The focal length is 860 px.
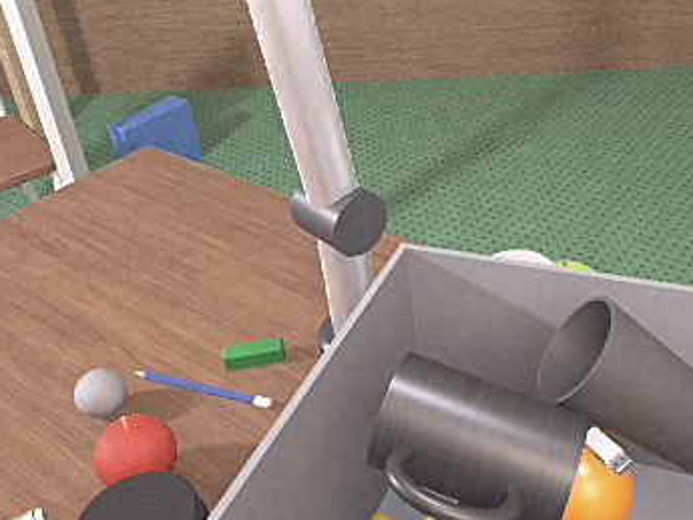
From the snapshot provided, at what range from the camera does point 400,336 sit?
636mm

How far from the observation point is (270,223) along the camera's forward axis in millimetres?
998

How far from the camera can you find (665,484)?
2.037 ft

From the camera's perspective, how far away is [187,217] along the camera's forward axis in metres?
1.03

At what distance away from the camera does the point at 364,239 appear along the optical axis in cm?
69.0

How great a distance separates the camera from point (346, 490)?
58.9cm

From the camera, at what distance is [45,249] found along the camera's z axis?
3.341 ft

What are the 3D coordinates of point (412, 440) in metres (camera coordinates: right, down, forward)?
(0.035, 0.092, 0.452)

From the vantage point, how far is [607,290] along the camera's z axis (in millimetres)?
562

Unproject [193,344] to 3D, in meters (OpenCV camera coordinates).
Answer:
(-0.141, 0.077, 0.840)

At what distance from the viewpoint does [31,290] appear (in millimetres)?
955

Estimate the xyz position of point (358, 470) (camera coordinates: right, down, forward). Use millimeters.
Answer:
(10, 142, 603)
